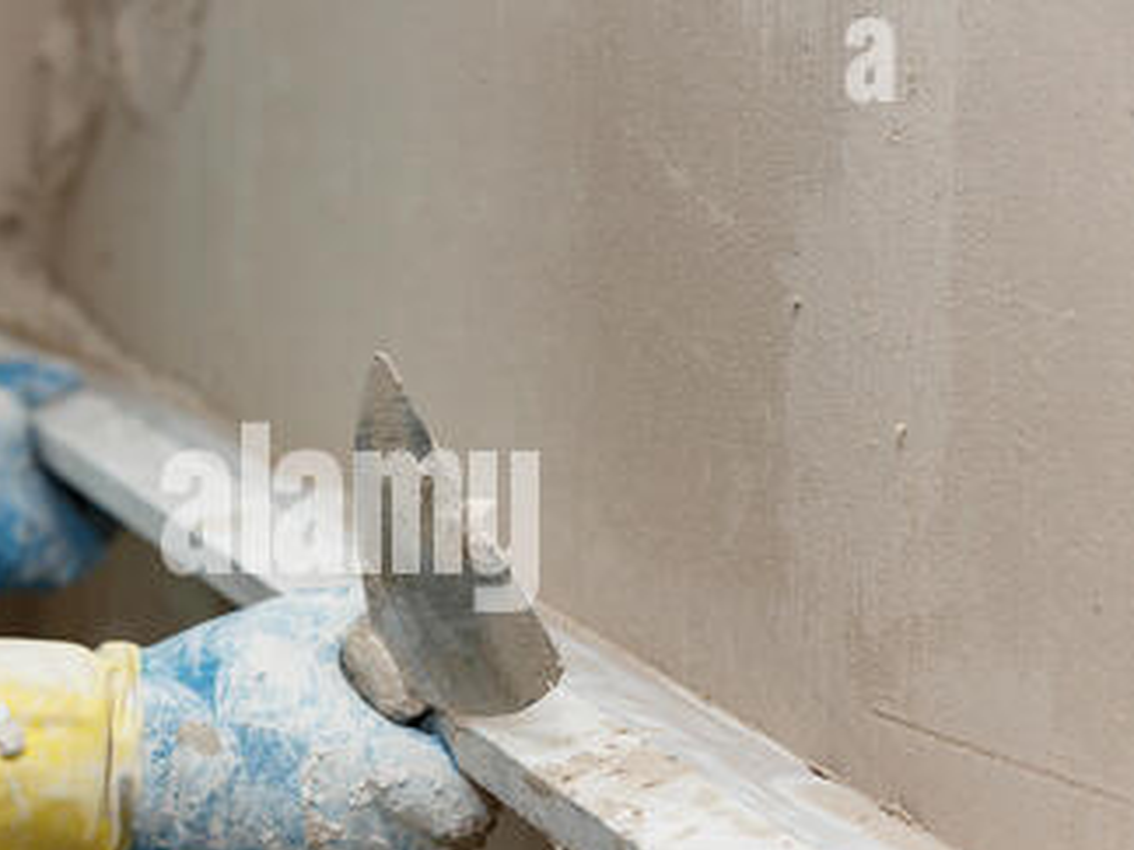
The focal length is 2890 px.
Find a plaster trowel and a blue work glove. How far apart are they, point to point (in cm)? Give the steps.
Plaster trowel: pixel (425, 592), depth ~ 99.9 cm
Blue work glove: pixel (288, 767), depth ~ 105.3 cm
Offset across the image ~ 8.0 cm
Depth offset = 105.3 - 99.9 = 5.4 cm
Total distance = sqrt(offset across the image**2 + depth offset**2) = sqrt(8.0**2 + 5.4**2) = 9.7 cm
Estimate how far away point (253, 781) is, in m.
1.058
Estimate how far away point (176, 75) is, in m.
1.572
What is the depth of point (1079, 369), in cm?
90.2
